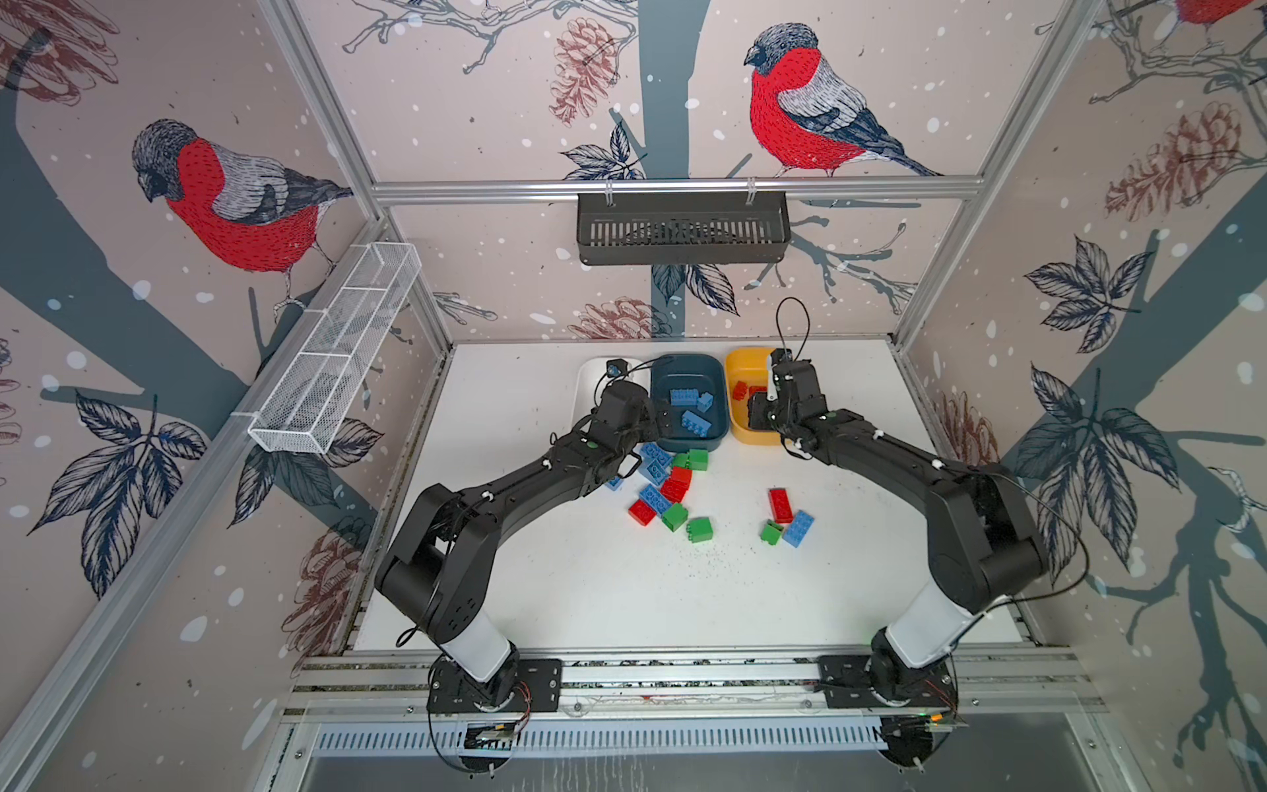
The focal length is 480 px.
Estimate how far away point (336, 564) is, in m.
0.860
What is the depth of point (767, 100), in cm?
85.7
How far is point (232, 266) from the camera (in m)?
0.662
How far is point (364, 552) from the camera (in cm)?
93.6
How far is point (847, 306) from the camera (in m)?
1.209
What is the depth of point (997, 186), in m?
0.925
